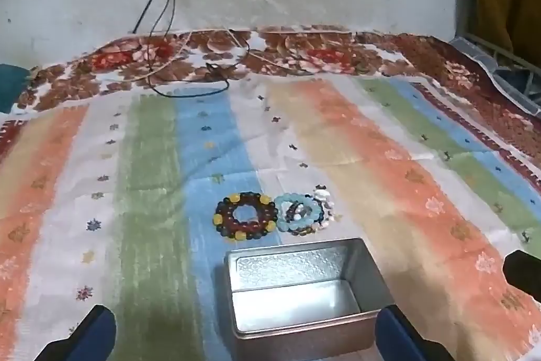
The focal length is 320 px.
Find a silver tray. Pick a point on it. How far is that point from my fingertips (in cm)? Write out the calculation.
Where the fingertips would meet: at (244, 303), depth ≈ 13.1 cm
Silver tray: at (301, 301), depth ≈ 33.2 cm
Ahead = object depth - fingertip depth = 33.2 - 13.1 = 20.1 cm
Right of the fingertips ≈ 6.1 cm
Down from the fingertips ≈ 5.1 cm
Distance = √(ahead² + right² + down²) = √(20.1² + 6.1² + 5.1²) = 21.6 cm
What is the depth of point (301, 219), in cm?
42.4
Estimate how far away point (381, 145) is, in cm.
57.2
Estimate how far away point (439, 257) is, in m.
0.373
